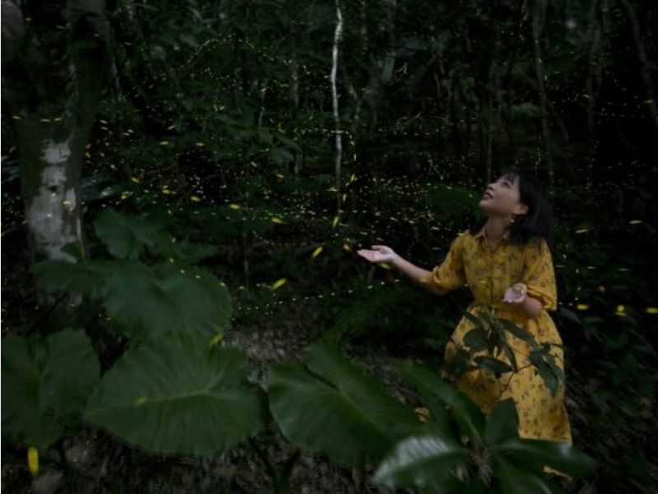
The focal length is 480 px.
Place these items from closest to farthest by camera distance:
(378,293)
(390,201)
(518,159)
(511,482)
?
(511,482)
(378,293)
(390,201)
(518,159)

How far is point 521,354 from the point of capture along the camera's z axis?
219 centimetres

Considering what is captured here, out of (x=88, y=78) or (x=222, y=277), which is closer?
(x=88, y=78)

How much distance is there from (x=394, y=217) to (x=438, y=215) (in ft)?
1.57

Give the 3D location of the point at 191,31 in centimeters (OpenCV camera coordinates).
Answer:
(-88, -137, 307)

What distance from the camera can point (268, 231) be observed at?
13.8 feet

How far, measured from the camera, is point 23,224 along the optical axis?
11.5 feet

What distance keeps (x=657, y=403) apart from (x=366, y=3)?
400cm

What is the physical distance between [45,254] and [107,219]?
43 cm

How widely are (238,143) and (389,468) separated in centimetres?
248

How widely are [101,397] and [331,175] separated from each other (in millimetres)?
3346

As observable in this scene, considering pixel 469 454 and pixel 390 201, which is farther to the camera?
pixel 390 201

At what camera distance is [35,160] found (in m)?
2.18

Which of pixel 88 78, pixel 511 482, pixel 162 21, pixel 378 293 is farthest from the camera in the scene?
pixel 378 293

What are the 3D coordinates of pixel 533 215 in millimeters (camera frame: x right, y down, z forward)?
(930, -144, 2177)

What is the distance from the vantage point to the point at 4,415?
1.30 meters

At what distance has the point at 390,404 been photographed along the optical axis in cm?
139

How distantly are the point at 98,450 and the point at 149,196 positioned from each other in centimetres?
165

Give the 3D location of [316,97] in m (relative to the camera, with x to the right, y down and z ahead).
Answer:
(-0.13, -1.62, 5.18)

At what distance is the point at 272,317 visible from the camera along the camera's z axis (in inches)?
142

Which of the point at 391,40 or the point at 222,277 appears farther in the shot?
the point at 391,40

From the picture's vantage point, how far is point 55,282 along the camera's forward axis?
171 cm

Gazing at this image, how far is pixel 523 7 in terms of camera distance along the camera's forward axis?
4.52 m
